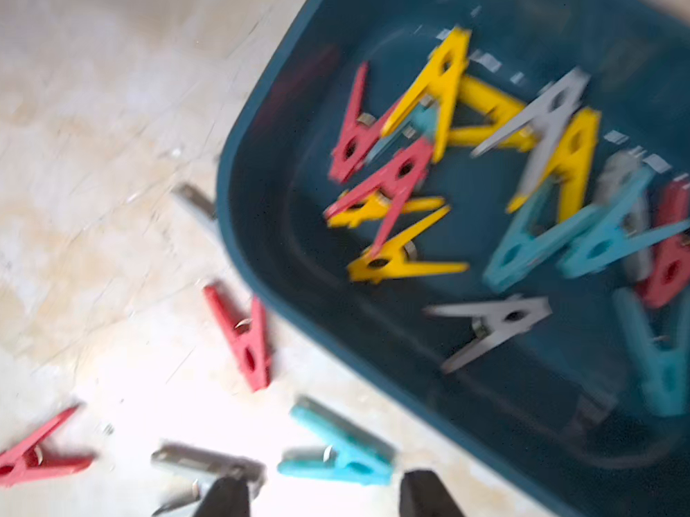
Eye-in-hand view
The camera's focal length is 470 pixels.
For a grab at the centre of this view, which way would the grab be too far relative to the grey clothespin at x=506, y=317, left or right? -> Left
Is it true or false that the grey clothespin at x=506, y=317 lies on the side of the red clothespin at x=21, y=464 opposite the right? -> False
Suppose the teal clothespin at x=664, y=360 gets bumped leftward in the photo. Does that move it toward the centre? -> Yes
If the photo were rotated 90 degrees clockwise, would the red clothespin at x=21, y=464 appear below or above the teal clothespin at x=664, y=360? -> Above
